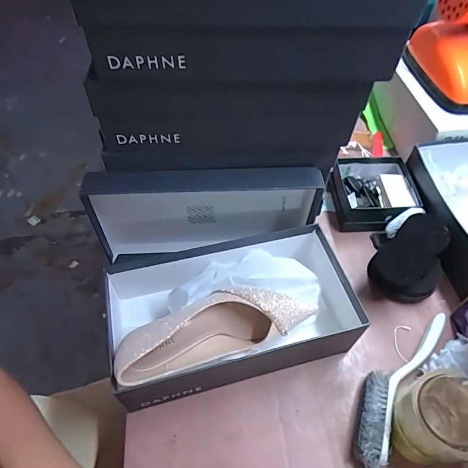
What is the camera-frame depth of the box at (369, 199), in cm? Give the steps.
Edge pixels: (331, 198), (420, 198)
True span parallel to the image plane ~ 15.5 cm
Span in pixels = 420 - 331 = 89 px
Focal length ~ 360 px
Distance from the camera = focal length * true span / span in pixels = 360 * 15.5 / 89 = 62.7 cm
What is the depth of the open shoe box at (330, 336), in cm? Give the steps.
Edge pixels: (108, 346), (349, 281)
True span parallel to the image plane ~ 32.7 cm
Span in pixels = sqrt((349 - 108)**2 + (346 - 281)**2) = 250 px
Distance from the camera = focal length * true span / span in pixels = 360 * 32.7 / 250 = 47.1 cm
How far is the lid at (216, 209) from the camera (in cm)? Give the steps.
Edge pixels: (80, 197), (324, 189)
True span parallel to the image plane ~ 34.9 cm
Span in pixels = sqrt((324 - 80)**2 + (197 - 189)**2) = 244 px
Distance from the camera = focal length * true span / span in pixels = 360 * 34.9 / 244 = 51.5 cm
